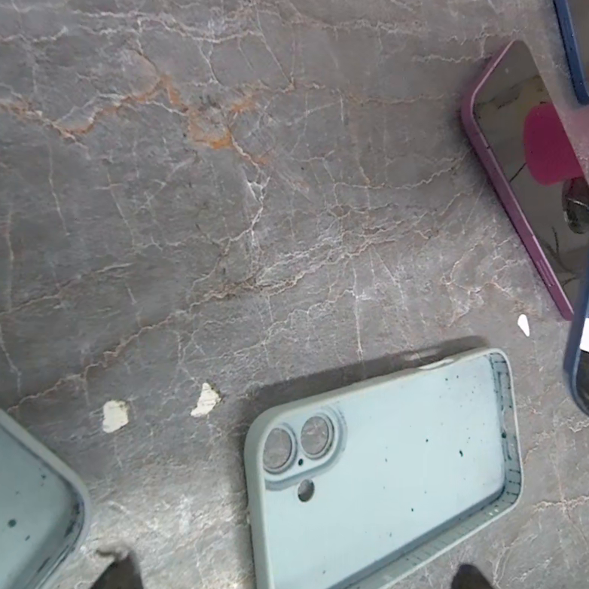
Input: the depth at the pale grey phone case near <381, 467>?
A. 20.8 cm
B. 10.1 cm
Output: A
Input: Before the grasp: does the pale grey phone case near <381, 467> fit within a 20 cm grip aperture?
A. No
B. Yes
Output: B
